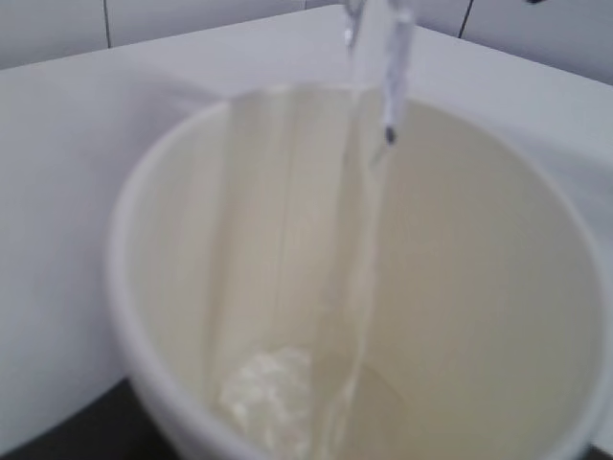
Question: i need the depth for the surface at <338, 44>
I need it in millimeters.
Answer: 481 mm.

Question: Quick one: depth of the surface at <8, 386> in millimeters?
Answer: 146 mm.

Question: Which of these is closer to the viewer: the surface at <605, 127> or the surface at <420, 19>?
Answer: The surface at <605, 127>.

Question: Would you say the surface at <510, 16> or the surface at <80, 426> is farther from the camera?
Answer: The surface at <510, 16>.

Question: What depth would a depth sensor at the camera report for the surface at <590, 88> in millimeters?
Answer: 489 mm.

Question: distance the surface at <8, 386> and the surface at <338, 44>
I need it in millimeters.
Answer: 423 mm.

Question: The surface at <80, 426> and the surface at <590, 88>: distance in millimeters?
Answer: 554 mm.

